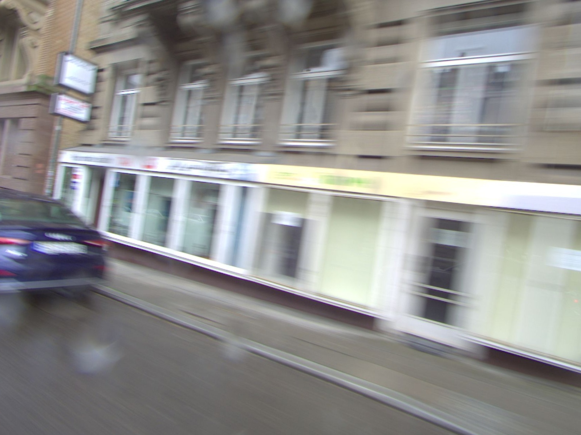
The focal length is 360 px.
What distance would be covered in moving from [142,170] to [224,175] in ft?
8.23

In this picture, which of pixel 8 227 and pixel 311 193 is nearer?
pixel 8 227

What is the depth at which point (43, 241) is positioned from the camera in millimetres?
4515

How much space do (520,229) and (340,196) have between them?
241 centimetres

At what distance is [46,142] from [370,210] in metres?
12.0

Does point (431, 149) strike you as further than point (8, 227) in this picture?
Yes

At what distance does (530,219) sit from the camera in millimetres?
4245

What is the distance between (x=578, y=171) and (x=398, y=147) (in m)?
2.23

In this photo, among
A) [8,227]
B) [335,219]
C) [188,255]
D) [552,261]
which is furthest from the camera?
[188,255]

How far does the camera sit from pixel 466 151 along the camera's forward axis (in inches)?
188

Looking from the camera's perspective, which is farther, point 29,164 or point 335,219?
point 29,164

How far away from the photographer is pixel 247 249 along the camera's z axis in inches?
249

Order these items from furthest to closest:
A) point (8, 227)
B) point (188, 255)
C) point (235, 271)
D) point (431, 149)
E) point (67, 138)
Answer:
point (67, 138), point (188, 255), point (235, 271), point (431, 149), point (8, 227)

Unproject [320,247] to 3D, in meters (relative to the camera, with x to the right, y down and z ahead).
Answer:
(0.49, 0.47, 5.66)

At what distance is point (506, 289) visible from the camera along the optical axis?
14.3ft

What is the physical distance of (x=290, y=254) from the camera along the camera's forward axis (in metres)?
7.33

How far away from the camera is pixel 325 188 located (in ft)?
18.1

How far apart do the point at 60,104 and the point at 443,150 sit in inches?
376

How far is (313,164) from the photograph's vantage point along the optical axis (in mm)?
6283

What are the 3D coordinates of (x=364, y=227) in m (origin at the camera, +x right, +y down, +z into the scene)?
(1.14, 0.15, 5.51)

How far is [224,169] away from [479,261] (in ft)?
14.9

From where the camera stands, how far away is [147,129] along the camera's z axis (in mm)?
8930

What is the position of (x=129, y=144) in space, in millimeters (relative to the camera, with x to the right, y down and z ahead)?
(-3963, -1736, 9161)
